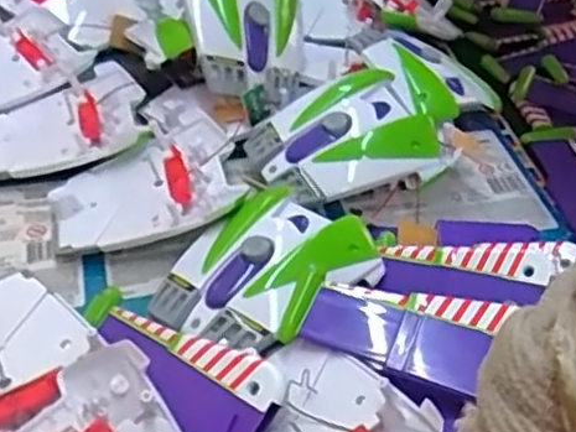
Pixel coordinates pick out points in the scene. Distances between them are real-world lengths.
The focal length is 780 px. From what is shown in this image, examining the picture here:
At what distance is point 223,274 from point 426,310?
10.8cm

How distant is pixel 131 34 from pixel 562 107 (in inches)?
12.67

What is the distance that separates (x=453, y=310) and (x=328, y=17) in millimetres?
349

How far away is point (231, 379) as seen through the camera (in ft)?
1.19

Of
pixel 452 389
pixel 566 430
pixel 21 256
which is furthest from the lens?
pixel 21 256

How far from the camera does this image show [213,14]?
20.59 inches

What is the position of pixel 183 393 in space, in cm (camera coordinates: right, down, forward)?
(-4.6, 8.1, 36.2)

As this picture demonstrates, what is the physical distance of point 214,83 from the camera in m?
0.52

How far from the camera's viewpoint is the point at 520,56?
0.63 meters

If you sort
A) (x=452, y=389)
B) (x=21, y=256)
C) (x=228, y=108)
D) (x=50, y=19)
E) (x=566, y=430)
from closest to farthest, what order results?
(x=566, y=430) → (x=452, y=389) → (x=21, y=256) → (x=228, y=108) → (x=50, y=19)

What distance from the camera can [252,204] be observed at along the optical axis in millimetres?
465

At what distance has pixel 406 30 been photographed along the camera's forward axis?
0.60 meters

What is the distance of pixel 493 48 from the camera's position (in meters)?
0.65

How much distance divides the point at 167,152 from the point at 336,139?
10.4cm

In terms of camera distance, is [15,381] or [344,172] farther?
[344,172]

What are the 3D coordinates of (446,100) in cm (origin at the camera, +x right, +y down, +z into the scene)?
(10.8, -7.9, 52.1)

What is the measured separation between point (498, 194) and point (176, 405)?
0.873ft

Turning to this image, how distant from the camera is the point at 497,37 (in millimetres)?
649

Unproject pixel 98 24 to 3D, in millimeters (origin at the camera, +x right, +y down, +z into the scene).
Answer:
(-142, -147, 619)

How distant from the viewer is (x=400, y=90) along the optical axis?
519mm

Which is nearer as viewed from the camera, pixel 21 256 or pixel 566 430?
pixel 566 430

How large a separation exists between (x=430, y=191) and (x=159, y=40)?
8.15 inches

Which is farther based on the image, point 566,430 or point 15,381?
point 15,381
